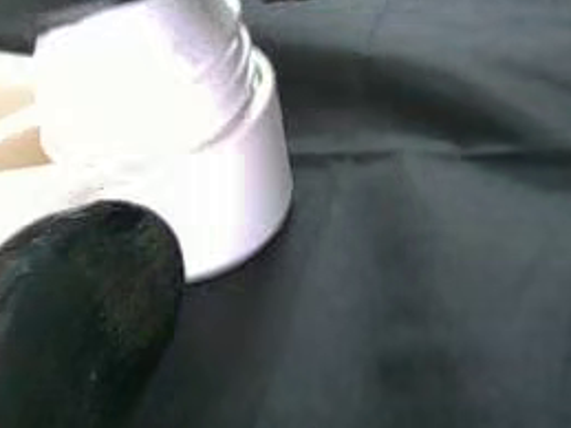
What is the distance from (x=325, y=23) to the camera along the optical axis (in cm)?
30.7

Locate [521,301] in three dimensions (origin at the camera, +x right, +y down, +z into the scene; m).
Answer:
(0.053, 0.019, 0.200)

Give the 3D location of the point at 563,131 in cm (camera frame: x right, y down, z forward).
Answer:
(7.5, -2.3, 24.1)

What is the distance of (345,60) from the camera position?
28.6 cm

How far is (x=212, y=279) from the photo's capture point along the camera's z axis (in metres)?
0.225

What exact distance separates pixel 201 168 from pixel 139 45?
0.118ft

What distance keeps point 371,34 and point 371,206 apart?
0.084 metres

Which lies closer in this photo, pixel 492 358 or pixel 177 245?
pixel 177 245

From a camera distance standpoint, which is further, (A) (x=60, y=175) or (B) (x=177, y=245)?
(A) (x=60, y=175)

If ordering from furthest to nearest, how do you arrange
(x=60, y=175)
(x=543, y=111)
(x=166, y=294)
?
(x=543, y=111) > (x=60, y=175) > (x=166, y=294)

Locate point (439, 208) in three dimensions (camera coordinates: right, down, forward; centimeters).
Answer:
(3.9, -0.2, 22.7)

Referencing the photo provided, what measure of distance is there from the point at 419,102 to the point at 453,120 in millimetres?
14

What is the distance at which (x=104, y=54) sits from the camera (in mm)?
167

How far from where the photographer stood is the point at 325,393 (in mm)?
192

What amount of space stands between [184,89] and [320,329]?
2.54 inches

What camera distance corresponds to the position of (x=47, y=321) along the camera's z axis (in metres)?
0.076

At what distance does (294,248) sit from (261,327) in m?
0.026

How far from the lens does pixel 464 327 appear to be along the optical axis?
197 millimetres

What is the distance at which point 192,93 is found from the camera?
7.03 inches

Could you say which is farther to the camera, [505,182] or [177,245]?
[505,182]

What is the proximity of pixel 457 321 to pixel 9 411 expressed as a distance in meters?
0.145

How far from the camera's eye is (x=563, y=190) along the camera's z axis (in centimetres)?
22.4

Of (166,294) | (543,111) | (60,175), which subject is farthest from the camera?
(543,111)
